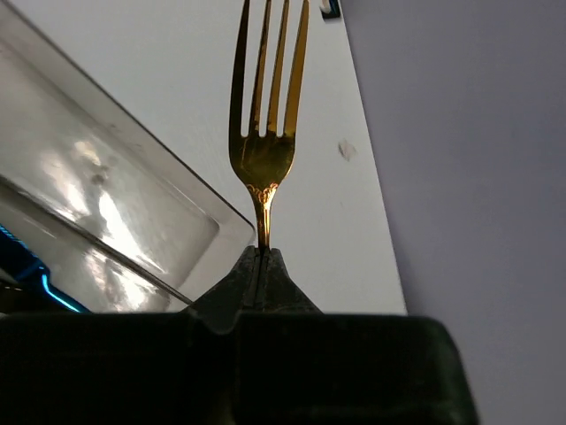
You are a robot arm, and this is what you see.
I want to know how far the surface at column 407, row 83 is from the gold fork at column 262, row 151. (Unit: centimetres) approximately 33.7 cm
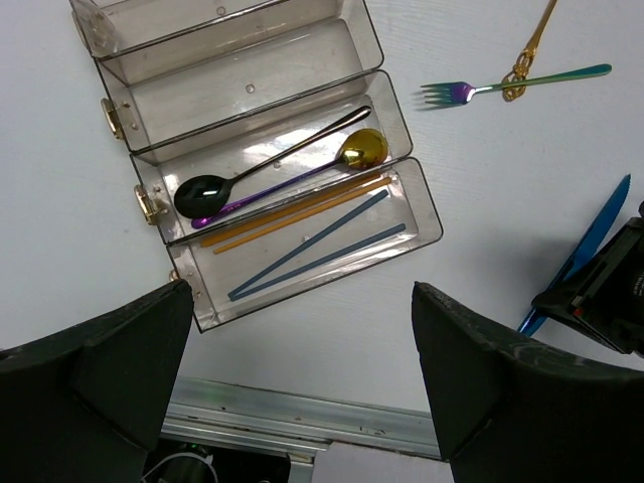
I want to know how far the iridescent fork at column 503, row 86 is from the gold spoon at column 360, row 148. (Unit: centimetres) approximately 16.5 cm
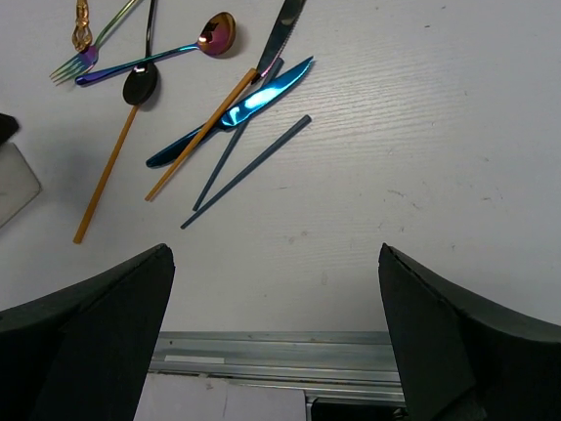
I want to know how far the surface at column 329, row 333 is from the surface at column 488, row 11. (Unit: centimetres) approximately 35.2 cm
